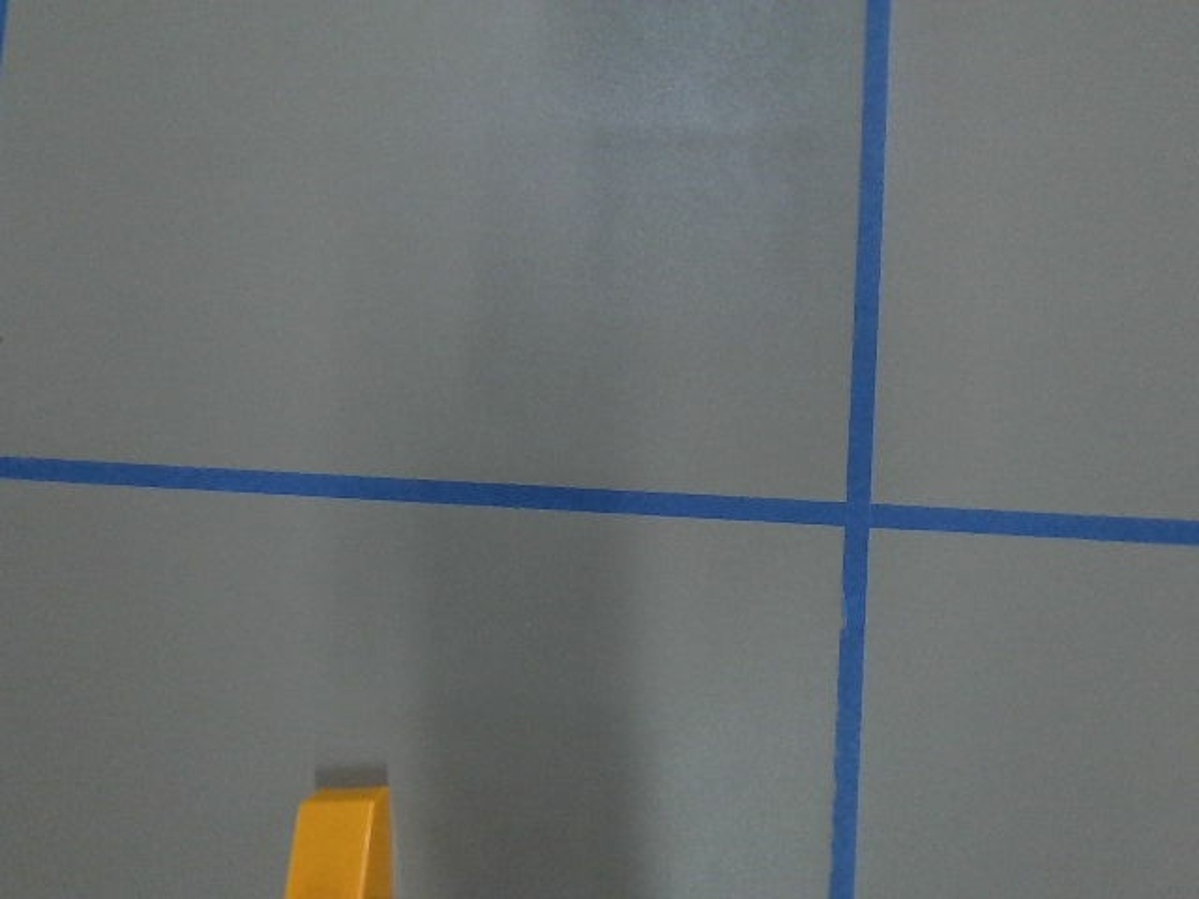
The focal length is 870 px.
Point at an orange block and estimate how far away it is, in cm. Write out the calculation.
Pixel: (343, 825)
Endpoints: (293, 842), (390, 842)
Size in pixels = 390 - 293 = 97 px
Actual size ~ 3.8 cm
Distance = focal length * actual size / size in pixels = 870 * 3.8 / 97 = 34.1 cm
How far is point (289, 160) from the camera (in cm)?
38.2
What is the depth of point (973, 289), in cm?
35.7
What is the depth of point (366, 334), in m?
0.375
